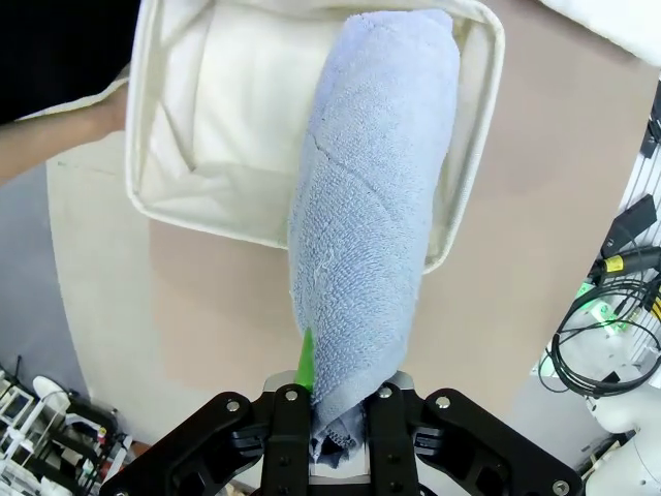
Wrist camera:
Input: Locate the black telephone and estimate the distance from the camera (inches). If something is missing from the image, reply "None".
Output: None
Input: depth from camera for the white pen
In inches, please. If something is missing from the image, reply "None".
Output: None
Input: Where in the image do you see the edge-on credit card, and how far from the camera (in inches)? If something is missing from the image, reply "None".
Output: None
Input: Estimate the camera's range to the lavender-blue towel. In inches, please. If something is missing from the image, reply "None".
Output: I'd say 5.5 in.
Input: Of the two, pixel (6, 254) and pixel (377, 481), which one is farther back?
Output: Pixel (6, 254).
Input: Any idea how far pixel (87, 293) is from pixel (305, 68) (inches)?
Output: My estimate is 71.3 in.
